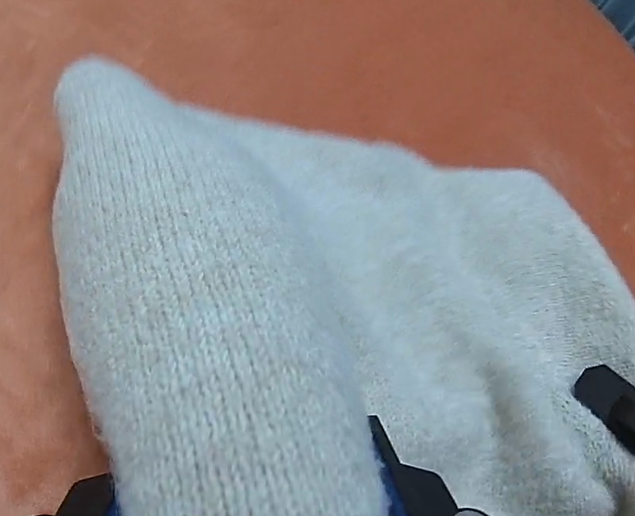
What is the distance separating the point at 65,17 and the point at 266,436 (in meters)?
0.373

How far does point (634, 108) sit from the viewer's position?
2.261 feet

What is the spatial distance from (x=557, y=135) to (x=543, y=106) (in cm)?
4.6

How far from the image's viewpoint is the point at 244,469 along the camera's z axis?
0.091 metres

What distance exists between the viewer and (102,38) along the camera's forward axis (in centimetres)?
32.0

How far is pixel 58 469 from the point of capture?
6.88 inches

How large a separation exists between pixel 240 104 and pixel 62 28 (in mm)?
157

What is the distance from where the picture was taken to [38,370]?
19.5cm

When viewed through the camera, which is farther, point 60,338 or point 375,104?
point 375,104

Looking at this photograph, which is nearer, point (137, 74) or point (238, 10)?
point (137, 74)

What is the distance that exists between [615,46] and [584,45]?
0.229 metres

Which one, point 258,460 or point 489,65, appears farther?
point 489,65

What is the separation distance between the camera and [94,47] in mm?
313

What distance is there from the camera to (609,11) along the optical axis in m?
1.406

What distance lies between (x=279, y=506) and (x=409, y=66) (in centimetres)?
43.9

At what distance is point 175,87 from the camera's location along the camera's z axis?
1.047 feet

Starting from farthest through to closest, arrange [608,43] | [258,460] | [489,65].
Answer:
1. [608,43]
2. [489,65]
3. [258,460]

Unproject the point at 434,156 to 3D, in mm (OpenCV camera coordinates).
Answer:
(94, -81, 382)

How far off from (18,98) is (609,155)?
2.048 feet

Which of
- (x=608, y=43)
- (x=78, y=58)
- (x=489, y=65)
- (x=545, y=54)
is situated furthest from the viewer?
(x=608, y=43)

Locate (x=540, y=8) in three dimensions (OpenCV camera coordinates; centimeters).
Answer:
(42.2, -46.2, 75.5)

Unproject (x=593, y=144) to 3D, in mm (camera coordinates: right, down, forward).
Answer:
(342, -144, 527)

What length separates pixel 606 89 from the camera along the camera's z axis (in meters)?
0.664
